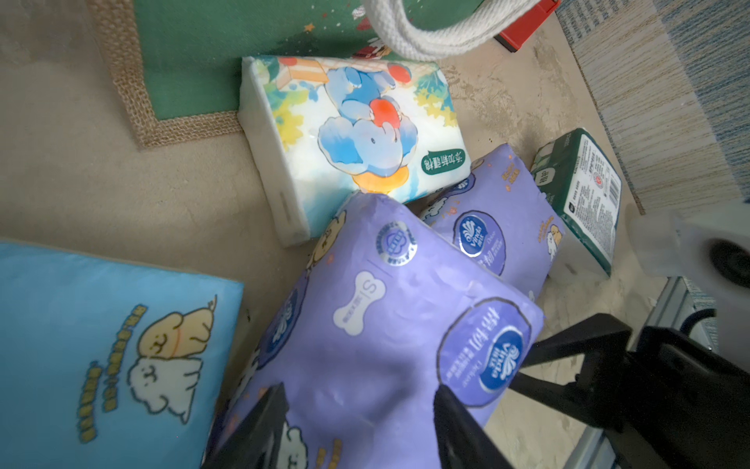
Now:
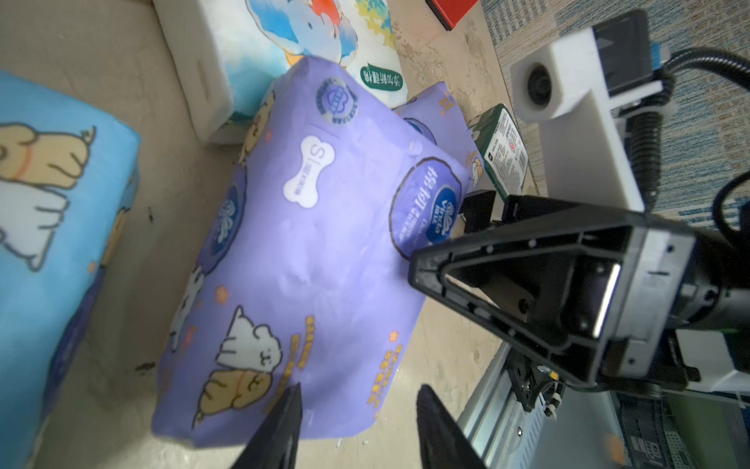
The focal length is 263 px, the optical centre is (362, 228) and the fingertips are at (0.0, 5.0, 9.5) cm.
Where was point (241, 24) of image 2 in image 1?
[315, 164]
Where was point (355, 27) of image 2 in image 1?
[415, 121]
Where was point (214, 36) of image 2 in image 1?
[294, 181]
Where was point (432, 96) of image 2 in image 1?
[494, 171]
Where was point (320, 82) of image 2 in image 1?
[382, 224]
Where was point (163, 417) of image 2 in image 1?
out of view
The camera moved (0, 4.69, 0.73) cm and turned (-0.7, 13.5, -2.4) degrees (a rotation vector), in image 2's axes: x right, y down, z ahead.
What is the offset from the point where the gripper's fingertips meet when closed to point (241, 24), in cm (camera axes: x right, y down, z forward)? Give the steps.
Same point in image 1: (315, 164)
Lens distortion: small
Without the rotation = (315, 164) rotated by (0.7, -13.5, 2.4) degrees = (250, 152)
Parallax in y = 152 - 24 = 128 px
Pixels from centre = 152 - 228 = -76 px
Depth = (focal length * move down - pixels from centre * move ahead) / parallax = (263 * 4.69 - (-76) * 0.73) / 128 = (1233.47 - (-55.48)) / 128 = 1288.95 / 128 = 10.1 cm
Right of the camera ≈ -4.7 cm
Down from the camera ≈ -7.3 cm
Offset = (right, down, depth) - fingertips = (-4.7, -7.3, 10.1) - (0.0, 5.0, 9.5) = (-4.7, -12.3, 0.6) cm
Would closing now pinch that exact spot? no
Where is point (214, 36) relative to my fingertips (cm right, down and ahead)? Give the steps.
Same point in image 1: (294, 181)
Lens distortion: small
Without the rotation = (294, 181) rotated by (0.7, -13.5, 2.4) degrees = (224, 169)
Parallax in y = 169 - 36 = 133 px
Pixels from centre = 169 - 228 = -59 px
Depth = (focal length * move down - pixels from centre * move ahead) / parallax = (263 * 4.69 - (-59) * 0.73) / 133 = (1233.47 - (-43.07)) / 133 = 1276.54 / 133 = 9.6 cm
Right of the camera ≈ -5.4 cm
Down from the camera ≈ -6.5 cm
Offset = (right, down, depth) - fingertips = (-5.4, -6.5, 9.6) - (0.0, 5.0, 9.5) = (-5.4, -11.5, 0.1) cm
Would closing now pinch that exact spot? no
